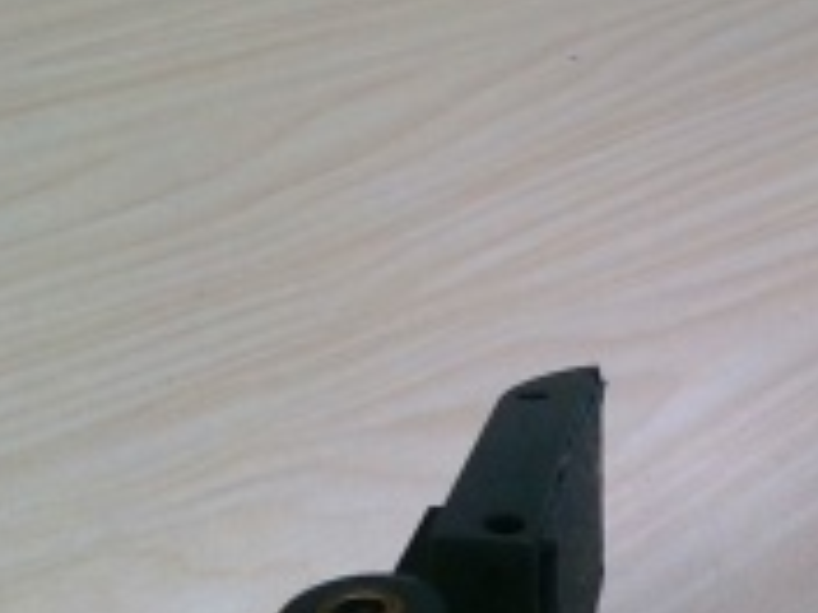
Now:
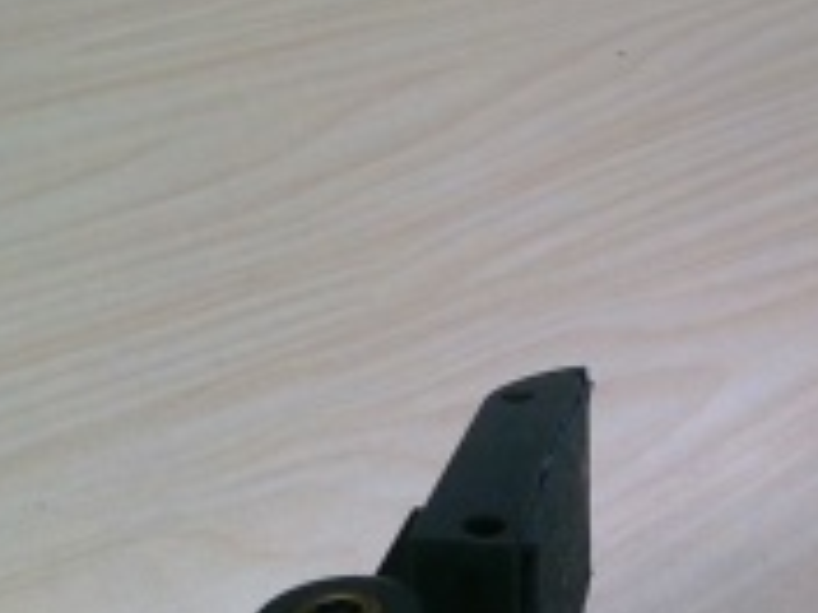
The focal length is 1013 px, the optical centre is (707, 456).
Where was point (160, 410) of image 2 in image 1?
[108, 429]
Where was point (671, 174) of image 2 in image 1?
[625, 180]
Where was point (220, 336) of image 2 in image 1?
[169, 352]
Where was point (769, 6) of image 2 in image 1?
[723, 10]
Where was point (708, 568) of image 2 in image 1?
[661, 576]
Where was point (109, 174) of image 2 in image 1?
[56, 190]
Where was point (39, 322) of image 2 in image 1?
out of view
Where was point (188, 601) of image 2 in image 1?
out of view
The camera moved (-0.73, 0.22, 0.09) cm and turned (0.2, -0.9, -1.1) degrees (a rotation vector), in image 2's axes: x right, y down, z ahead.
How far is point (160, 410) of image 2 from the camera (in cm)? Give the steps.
Same point in image 1: (108, 429)
Lens distortion: small
Corrected for the turn = (108, 429) rotated by (-0.2, 0.9, 1.1) degrees = (130, 422)
Parallax in x = 130 - 160 = -30 px
Pixels from centre = 130 - 707 = -577 px
Depth = (focal length * move right - pixels from centre * move ahead) / parallax = (1013 * (-0.73) - (-577) * 0.09) / (-30) = (-739.49 - (-51.93)) / (-30) = -687.56 / (-30) = 22.9 cm
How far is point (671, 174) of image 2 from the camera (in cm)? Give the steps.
Same point in image 1: (625, 180)
Lens distortion: small
Corrected for the turn = (625, 180) rotated by (-0.2, 0.9, 1.1) degrees = (646, 183)
Parallax in x = 646 - 671 = -25 px
Pixels from centre = 646 - 707 = -61 px
Depth = (focal length * move right - pixels from centre * move ahead) / parallax = (1013 * (-0.73) - (-61) * 0.09) / (-25) = (-739.49 - (-5.49)) / (-25) = -734 / (-25) = 29.4 cm
